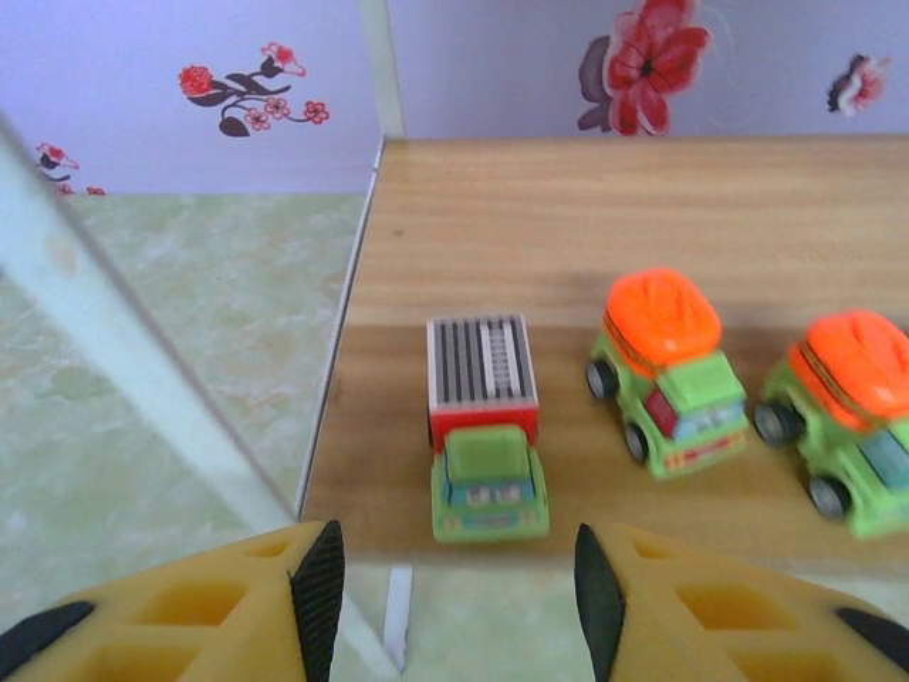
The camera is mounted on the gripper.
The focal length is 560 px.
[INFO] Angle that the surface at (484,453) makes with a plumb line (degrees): 64
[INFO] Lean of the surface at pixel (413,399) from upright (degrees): 90
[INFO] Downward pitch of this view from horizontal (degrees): 51
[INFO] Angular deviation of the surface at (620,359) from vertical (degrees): 0
